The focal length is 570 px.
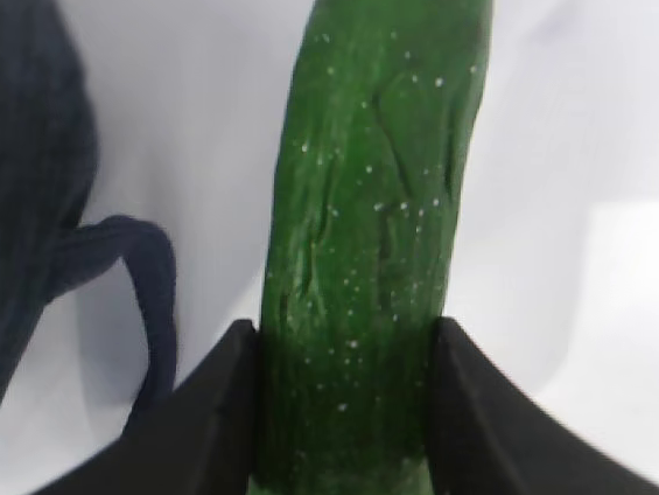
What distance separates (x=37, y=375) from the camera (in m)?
0.24

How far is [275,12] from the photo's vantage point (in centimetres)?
20.0

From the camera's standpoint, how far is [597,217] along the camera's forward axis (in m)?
0.18

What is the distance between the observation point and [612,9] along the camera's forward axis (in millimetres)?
171

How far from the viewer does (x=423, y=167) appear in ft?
0.32

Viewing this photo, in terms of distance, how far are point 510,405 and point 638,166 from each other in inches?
4.76

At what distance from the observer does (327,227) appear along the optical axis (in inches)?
3.77

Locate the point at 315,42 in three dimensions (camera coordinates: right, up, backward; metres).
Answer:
(-0.002, 0.035, -0.097)

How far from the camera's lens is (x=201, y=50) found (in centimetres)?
21.0

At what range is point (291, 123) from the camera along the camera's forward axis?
0.10 meters

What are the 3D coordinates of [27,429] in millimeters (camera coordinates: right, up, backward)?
(-127, -76, -249)

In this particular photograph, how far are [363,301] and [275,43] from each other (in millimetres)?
135

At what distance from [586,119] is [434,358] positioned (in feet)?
0.36

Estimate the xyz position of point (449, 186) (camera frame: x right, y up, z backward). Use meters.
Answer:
(0.022, 0.011, -0.102)

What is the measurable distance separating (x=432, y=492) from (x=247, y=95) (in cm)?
14.7

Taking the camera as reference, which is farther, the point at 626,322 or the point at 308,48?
the point at 626,322

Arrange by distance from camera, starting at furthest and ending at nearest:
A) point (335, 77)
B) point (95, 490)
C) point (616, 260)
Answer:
point (616, 260), point (335, 77), point (95, 490)

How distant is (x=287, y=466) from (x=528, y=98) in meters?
0.14

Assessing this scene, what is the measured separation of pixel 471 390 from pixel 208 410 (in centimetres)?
4.0

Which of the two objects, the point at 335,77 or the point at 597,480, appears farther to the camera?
the point at 335,77

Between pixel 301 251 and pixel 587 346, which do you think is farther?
pixel 587 346

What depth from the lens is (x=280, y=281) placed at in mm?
100

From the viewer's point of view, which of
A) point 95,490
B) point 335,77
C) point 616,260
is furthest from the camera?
point 616,260
